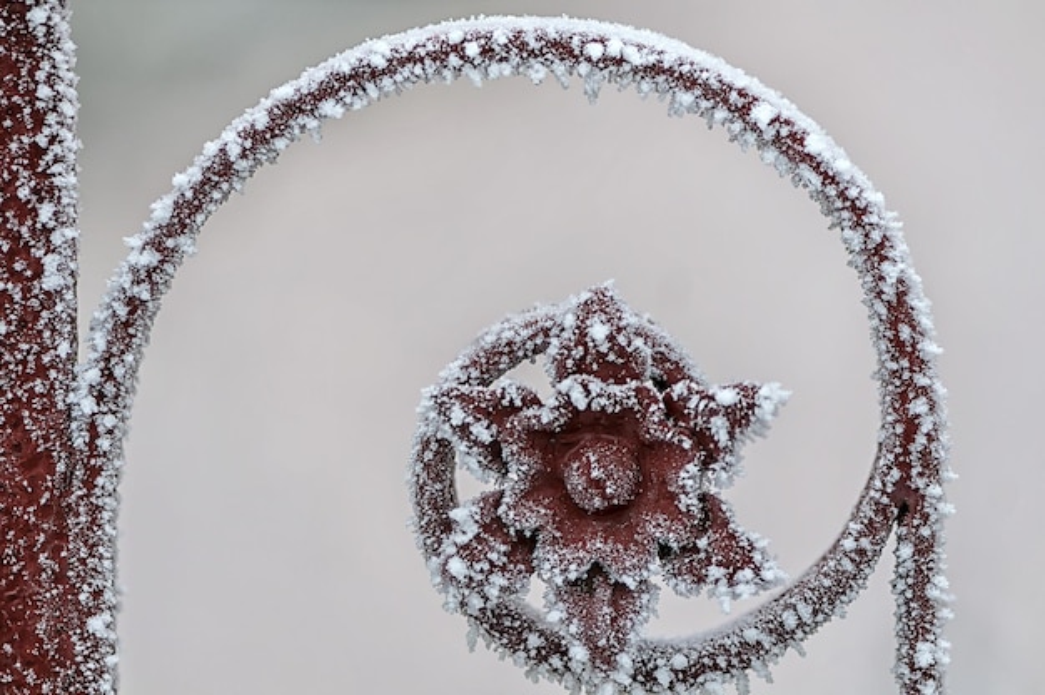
From the camera, how far is the metal flower ornament near (588, 476)?
=> 419 mm
If you stretched a string from the spot at (282, 124) straight to the metal flower ornament near (588, 476), how long would it be?
=> 104 mm
At what distance from the camera does the flower center knob near (601, 473) appear?
=> 418 mm
I'd like the distance from the camera to the spot at (95, 431).
=> 436 mm
What's the depth of the spot at (872, 211) in this frame?
=> 413 mm
What is the distance between the camera and the spot at (50, 127)?
=> 435 mm
Where along the depth axis is the spot at (282, 124), counting from the camera?
=> 423 mm
If you measured straight from the spot at (872, 211) to the flower center knob near (601, 473) with a ruler, what would you get?
=> 82 mm
